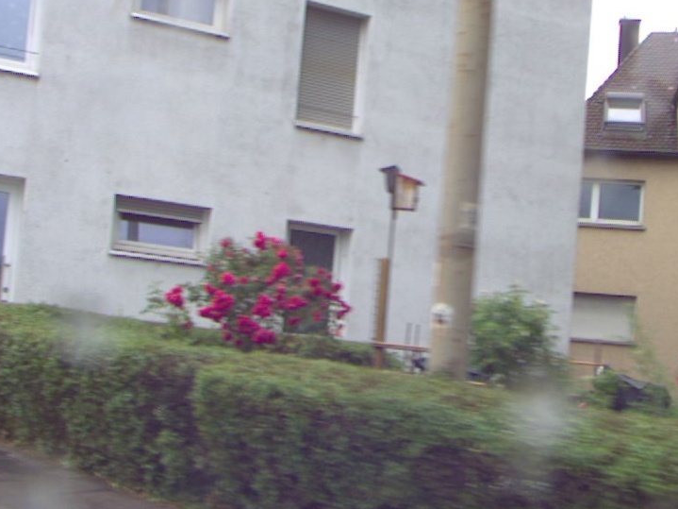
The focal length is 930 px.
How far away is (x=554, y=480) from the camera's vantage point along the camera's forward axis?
4564 millimetres

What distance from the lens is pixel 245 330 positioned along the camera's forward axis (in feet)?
24.0

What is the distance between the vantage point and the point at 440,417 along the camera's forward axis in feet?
16.0

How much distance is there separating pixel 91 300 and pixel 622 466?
7.86 meters

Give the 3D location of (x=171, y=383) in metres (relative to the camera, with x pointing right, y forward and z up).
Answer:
(-1.15, 6.41, -0.86)

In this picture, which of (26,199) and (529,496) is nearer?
(529,496)

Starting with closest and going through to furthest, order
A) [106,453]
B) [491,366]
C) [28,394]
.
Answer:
[491,366], [106,453], [28,394]

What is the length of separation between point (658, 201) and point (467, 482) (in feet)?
70.6

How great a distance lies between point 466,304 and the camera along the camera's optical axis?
5778mm

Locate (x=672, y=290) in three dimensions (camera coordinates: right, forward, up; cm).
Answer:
(883, 2431, -91)

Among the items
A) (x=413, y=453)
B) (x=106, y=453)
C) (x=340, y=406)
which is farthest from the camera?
(x=106, y=453)

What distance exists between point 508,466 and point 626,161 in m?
21.7

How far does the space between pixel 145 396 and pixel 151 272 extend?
4900mm

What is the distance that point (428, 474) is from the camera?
502cm

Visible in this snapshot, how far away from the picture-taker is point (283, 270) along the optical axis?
7462 mm

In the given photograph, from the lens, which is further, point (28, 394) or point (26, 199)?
point (26, 199)

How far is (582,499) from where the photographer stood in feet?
14.4

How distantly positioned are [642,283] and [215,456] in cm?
2002

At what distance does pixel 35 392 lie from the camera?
774 cm

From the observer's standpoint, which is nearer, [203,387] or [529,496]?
[529,496]

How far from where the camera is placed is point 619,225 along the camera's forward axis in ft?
82.0

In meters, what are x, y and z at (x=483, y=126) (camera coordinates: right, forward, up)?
(0.91, 5.91, 0.77)

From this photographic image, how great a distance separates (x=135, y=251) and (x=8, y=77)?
7.59 feet
